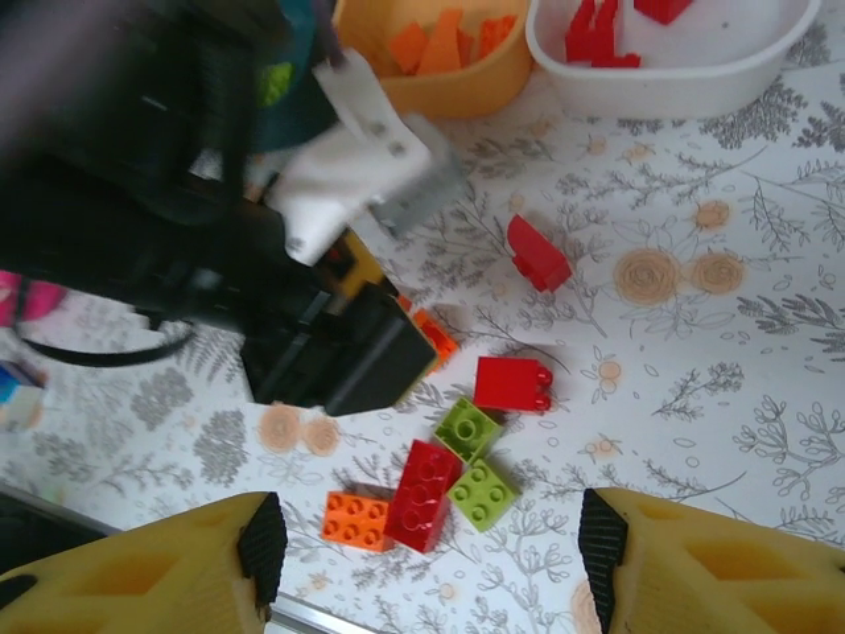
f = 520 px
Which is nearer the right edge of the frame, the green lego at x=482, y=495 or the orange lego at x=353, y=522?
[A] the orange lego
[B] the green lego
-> B
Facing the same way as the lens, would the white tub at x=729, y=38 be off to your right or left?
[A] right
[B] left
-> A
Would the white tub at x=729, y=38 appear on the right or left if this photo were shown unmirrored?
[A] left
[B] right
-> B
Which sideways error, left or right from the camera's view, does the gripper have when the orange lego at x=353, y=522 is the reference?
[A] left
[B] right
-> B
